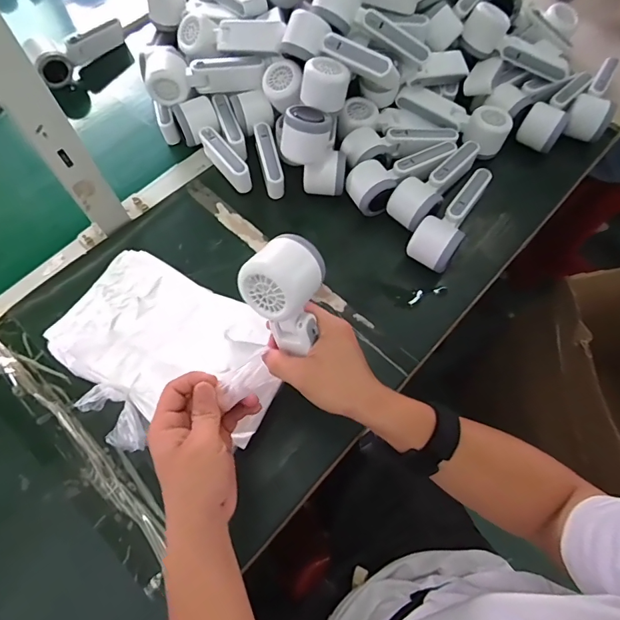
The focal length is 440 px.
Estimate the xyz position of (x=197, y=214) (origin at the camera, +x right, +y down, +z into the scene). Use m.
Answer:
(-0.156, -0.132, 0.602)

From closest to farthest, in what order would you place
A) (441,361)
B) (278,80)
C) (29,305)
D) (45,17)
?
(29,305), (278,80), (45,17), (441,361)

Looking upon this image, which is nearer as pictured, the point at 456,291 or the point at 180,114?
the point at 456,291

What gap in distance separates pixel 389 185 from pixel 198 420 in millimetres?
388

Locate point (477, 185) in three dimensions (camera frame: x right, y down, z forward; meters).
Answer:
(0.226, -0.168, 0.590)

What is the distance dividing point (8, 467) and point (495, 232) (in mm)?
666

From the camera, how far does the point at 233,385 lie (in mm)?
387

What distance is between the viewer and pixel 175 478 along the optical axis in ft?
1.114

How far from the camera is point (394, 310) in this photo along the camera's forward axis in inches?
21.31

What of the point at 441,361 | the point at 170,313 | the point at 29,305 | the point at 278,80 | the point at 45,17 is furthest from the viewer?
the point at 441,361

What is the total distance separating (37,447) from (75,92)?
0.589 metres

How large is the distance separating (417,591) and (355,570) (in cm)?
9.3

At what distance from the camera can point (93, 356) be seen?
0.449 meters

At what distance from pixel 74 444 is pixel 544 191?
707 mm

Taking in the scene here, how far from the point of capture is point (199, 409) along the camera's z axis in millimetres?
361

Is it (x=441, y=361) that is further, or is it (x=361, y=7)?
(x=441, y=361)

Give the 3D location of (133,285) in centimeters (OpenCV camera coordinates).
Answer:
(-19.8, -2.8, 48.9)

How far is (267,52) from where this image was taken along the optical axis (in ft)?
2.001

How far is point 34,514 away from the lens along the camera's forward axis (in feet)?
1.506

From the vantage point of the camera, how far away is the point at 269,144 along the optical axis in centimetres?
60.2

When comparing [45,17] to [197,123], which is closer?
[197,123]

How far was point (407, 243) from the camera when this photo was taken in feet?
1.849

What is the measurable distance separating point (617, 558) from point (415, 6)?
0.672m
